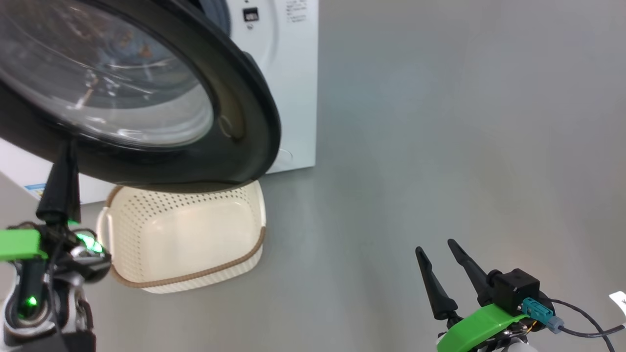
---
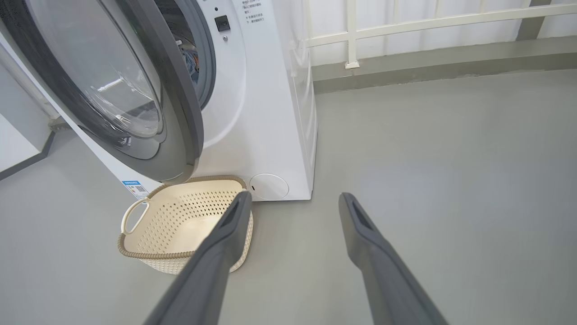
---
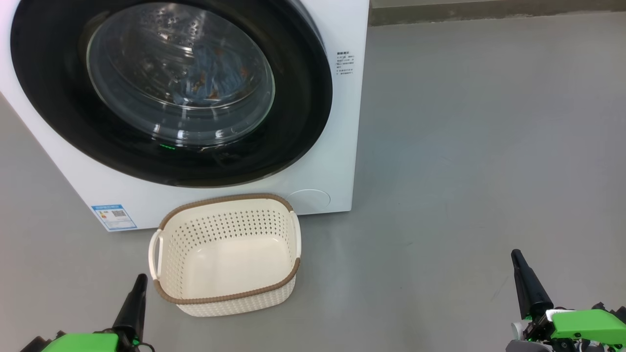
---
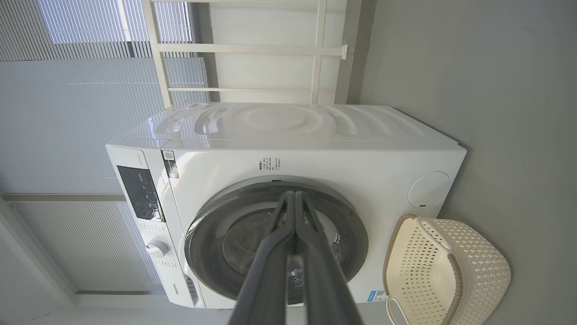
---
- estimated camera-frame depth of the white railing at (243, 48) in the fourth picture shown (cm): 106.8
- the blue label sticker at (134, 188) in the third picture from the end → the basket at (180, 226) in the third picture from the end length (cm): 19.5
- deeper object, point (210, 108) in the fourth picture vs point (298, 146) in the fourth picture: point (210, 108) in the fourth picture
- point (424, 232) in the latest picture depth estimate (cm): 43.7
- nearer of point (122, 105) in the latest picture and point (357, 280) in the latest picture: point (357, 280) in the latest picture
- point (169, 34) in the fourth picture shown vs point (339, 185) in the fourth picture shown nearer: point (339, 185) in the fourth picture shown
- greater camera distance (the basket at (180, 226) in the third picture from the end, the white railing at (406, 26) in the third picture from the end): white railing
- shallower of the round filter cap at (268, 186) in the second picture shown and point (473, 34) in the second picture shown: round filter cap at (268, 186) in the second picture shown
